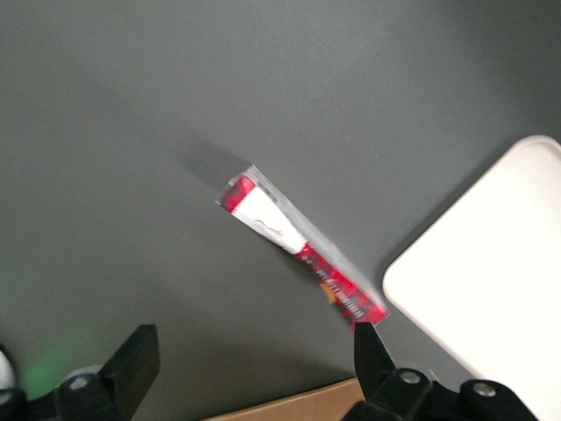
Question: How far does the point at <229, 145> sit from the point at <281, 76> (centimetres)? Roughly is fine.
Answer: Close to 10 cm.

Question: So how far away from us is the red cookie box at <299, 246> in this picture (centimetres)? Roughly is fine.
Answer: Looks like 34 cm.

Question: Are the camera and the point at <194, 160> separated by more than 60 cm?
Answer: no

